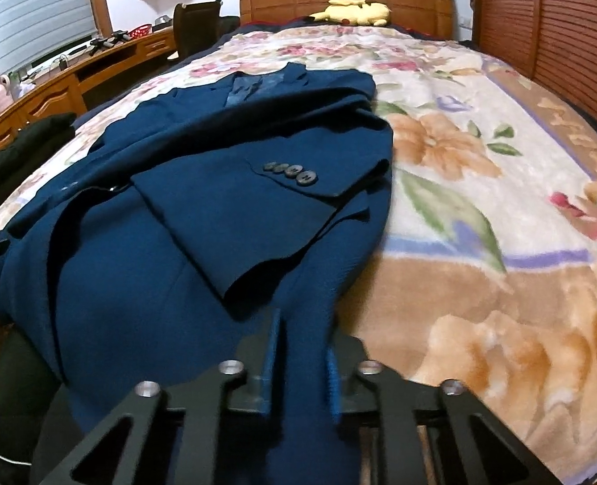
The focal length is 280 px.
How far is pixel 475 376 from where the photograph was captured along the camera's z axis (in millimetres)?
99

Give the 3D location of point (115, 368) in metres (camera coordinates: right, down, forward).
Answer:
(-0.088, 0.061, 0.103)

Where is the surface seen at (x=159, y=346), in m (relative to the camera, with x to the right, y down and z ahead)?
(-0.065, 0.049, 0.114)

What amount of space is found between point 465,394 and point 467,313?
0.239 ft

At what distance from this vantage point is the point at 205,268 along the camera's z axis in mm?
130

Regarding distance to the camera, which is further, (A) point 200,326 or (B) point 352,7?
(B) point 352,7

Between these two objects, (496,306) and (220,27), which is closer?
(496,306)

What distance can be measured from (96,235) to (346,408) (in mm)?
195

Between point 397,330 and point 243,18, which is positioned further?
point 243,18

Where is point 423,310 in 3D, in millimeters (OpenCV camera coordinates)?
(62, 34, 127)

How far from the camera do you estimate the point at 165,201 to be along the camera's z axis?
0.547 feet

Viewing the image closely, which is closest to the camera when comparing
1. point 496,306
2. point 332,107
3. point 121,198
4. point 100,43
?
point 496,306

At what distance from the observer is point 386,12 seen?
1.19m

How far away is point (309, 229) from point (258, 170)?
7.5cm

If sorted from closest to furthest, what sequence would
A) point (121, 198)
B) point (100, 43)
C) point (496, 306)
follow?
point (496, 306), point (121, 198), point (100, 43)

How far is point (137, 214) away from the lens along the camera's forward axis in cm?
17.7

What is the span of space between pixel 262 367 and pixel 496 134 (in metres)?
0.38

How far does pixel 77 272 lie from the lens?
140mm

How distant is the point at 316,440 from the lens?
8.2cm

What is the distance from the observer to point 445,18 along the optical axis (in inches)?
45.19

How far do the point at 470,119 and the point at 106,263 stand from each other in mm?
442

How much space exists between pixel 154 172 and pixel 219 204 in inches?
3.20

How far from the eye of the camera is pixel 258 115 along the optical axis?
0.799 ft
